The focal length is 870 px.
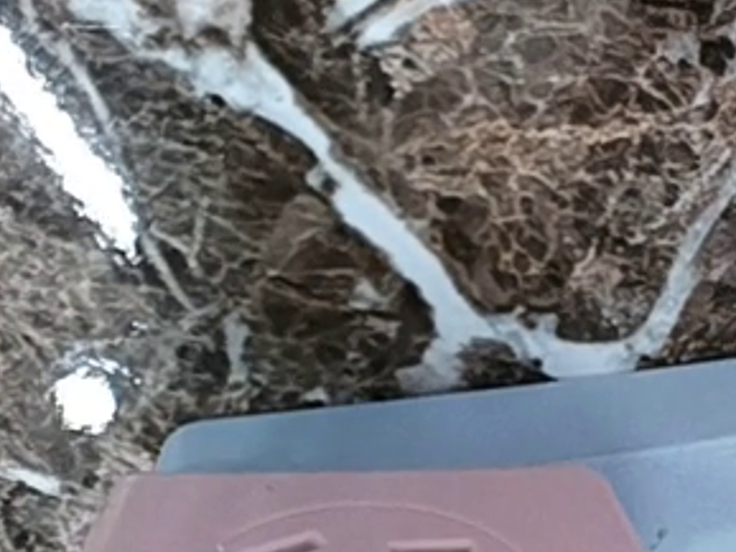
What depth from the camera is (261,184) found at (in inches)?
4.78

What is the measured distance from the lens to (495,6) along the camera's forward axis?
0.115 m

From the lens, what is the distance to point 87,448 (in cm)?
13.4

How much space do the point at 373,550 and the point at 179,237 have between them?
2.31 inches

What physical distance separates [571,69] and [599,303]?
0.036 meters

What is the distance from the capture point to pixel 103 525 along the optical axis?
89 mm

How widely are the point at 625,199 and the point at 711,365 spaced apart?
30mm

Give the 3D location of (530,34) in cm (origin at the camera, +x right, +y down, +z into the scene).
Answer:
(2.2, -3.4, 11.7)

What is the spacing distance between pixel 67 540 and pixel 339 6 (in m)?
0.099

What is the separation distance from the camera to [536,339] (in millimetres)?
133

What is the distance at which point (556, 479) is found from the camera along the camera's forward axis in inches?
3.74

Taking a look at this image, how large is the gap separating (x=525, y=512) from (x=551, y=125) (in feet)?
0.189

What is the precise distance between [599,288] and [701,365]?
0.021 meters

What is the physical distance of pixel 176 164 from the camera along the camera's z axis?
0.120 m

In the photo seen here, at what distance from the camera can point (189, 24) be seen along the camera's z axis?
11.3 cm

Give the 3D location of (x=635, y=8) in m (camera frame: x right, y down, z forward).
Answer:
(0.038, -0.038, 0.116)

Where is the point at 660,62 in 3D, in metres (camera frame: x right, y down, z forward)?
(0.042, -0.031, 0.119)

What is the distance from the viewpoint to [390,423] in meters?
0.125

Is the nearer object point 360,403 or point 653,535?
point 653,535
